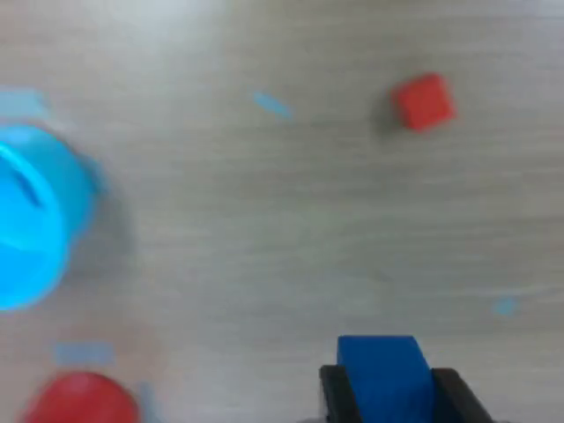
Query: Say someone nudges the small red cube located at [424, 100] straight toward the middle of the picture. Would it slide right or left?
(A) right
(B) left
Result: (B)
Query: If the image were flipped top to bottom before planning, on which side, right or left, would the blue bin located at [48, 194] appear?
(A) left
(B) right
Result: (A)
